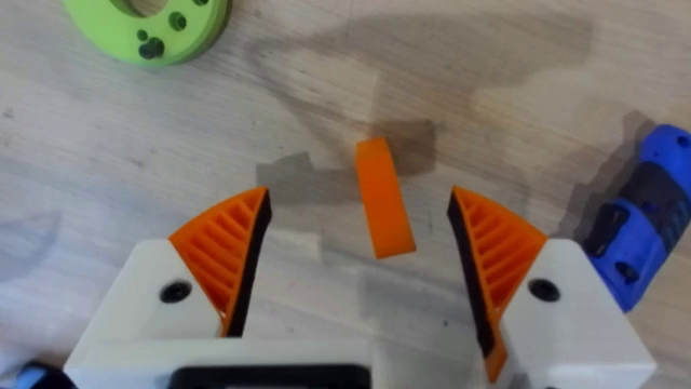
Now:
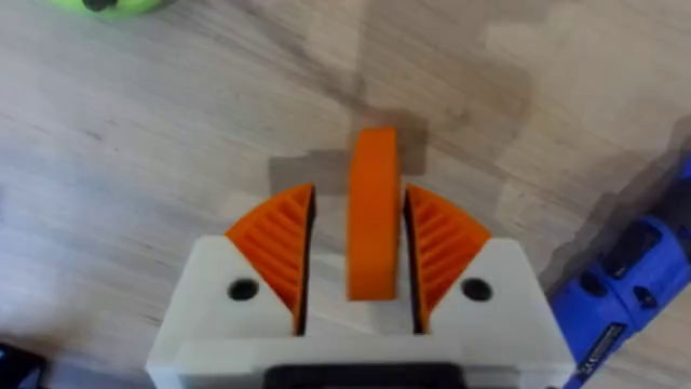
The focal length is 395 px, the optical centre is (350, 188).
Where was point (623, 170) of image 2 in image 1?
[588, 163]
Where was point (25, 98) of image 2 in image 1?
[85, 135]
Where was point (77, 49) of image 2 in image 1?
[128, 93]
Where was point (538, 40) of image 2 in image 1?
[493, 58]
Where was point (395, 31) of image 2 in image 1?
[377, 60]
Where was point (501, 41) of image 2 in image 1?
[463, 61]
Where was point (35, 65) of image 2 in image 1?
[95, 108]
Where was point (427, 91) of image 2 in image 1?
[408, 106]
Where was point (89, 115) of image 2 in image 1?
[134, 145]
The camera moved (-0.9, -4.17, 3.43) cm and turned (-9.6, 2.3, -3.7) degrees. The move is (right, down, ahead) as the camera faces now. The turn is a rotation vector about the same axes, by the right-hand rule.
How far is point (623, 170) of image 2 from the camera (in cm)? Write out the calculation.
Same point in image 1: (588, 163)
Lens distortion: small
With the camera's turn undone = (588, 163) rotated by (9.6, -2.3, 3.7) degrees = (575, 112)
Disparity in y = 112 - 170 = -58 px
Pixels from centre = 112 - 188 = -76 px
Depth = (focal length × move down - pixels from centre × move ahead) / disparity = (395 × (-4.17) - (-76) × 3.43) / (-58) = (-1647.15 - (-260.68)) / (-58) = -1386.47 / (-58) = 23.9 cm
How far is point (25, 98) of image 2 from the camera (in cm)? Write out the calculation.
Same point in image 1: (85, 135)
Lens distortion: small
With the camera's turn undone = (85, 135) rotated by (9.6, -2.3, 3.7) degrees = (56, 44)
Disparity in y = 44 - 98 = -54 px
Pixels from centre = 44 - 188 = -144 px
Depth = (focal length × move down - pixels from centre × move ahead) / disparity = (395 × (-4.17) - (-144) × 3.43) / (-54) = (-1647.15 - (-493.92)) / (-54) = -1153.23 / (-54) = 21.4 cm
